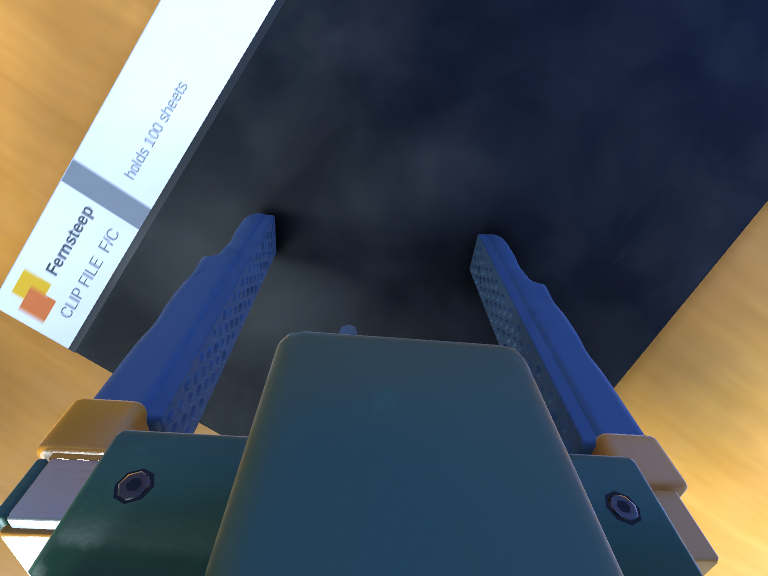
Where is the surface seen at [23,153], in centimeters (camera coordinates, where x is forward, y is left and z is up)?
(18.6, 16.4, 6.1)

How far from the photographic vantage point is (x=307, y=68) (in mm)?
157

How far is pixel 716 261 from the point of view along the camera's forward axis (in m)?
0.18

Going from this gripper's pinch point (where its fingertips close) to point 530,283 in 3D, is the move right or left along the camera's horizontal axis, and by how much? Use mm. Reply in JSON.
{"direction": "right", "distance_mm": 51}

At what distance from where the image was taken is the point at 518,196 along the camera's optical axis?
0.17m

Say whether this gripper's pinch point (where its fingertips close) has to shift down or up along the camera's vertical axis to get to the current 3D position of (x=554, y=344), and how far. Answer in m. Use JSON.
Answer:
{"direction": "down", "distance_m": 0.033}

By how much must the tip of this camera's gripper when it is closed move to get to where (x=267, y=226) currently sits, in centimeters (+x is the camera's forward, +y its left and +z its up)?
(-1.7, 4.0, 0.4)

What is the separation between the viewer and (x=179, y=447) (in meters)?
0.06

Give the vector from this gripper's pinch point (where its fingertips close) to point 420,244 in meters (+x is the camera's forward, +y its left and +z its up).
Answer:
(0.004, -0.018, 0.000)

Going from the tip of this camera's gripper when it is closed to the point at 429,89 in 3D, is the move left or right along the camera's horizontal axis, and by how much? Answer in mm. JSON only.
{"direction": "right", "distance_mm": 21}

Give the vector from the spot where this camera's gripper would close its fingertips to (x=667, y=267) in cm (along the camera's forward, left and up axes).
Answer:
(1.1, -12.7, -0.9)

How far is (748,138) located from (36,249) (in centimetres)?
29.4

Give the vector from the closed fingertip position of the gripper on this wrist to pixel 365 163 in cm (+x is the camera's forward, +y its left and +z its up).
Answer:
(-0.3, 0.4, 3.2)

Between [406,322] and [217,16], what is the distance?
138 mm

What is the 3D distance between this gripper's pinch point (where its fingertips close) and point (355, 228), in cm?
1.1

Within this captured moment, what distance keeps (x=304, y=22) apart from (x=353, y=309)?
11.2 centimetres

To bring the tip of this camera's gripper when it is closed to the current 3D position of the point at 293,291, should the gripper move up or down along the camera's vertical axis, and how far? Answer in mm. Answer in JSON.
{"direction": "down", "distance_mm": 20}

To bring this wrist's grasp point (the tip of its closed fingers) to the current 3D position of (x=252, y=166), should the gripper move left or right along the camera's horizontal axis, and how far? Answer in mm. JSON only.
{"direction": "left", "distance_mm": 49}

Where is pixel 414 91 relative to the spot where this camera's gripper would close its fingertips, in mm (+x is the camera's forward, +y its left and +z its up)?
(-7, -15, 59)

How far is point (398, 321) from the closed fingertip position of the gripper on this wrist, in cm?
3.6
